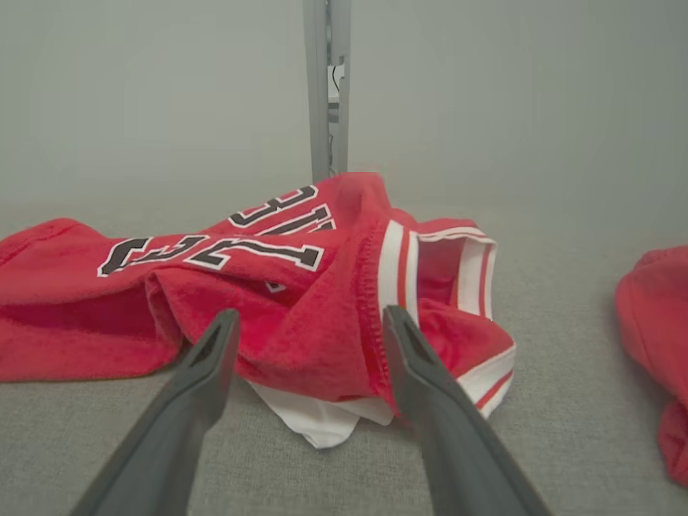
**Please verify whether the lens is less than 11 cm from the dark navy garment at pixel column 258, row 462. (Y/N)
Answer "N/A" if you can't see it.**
N/A

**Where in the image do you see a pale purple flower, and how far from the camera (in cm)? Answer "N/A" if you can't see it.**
N/A

